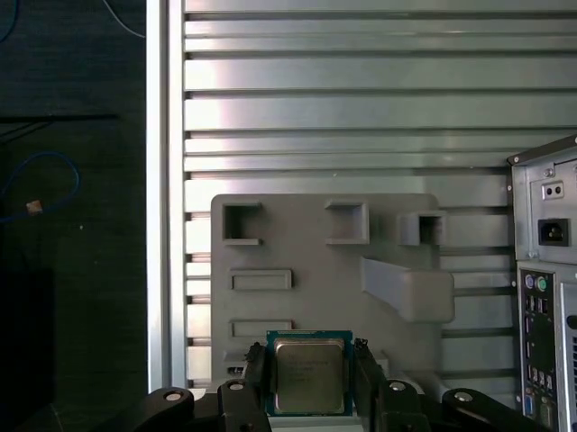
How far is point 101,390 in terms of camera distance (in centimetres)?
116.8

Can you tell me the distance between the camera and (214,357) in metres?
0.332

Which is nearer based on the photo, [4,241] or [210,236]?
[210,236]

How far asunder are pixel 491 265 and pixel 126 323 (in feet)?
3.760

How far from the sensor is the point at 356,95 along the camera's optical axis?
35.2cm

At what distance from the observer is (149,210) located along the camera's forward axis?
343 mm

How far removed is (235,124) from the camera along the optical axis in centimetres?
34.8

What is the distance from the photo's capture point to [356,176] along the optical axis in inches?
13.74

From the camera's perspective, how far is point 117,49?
1215 mm

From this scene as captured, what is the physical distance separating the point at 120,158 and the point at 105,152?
5.8cm

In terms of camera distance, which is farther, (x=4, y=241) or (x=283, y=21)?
(x=4, y=241)

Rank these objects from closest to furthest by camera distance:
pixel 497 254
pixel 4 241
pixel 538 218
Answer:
pixel 538 218 → pixel 497 254 → pixel 4 241

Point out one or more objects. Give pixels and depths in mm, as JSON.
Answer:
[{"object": "grey tray", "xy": [315, 244], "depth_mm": 338}]

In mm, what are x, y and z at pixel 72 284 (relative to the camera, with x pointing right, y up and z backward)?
(-718, -214, -1173)

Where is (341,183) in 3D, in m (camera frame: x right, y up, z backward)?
(0.051, 0.036, -0.348)

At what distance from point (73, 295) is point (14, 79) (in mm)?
767

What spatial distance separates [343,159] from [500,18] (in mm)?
219

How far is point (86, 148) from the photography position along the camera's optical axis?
1.202 metres
